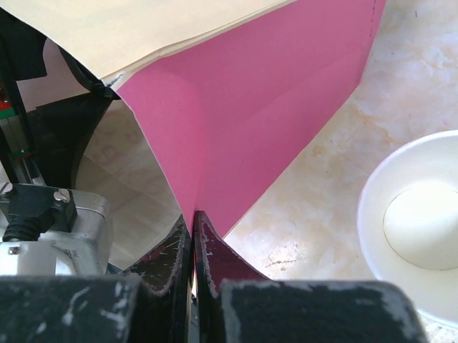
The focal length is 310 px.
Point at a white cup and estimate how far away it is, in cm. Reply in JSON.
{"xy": [431, 221], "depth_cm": 22.7}
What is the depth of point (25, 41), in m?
0.130
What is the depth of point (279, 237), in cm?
31.5
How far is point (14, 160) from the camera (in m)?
0.142
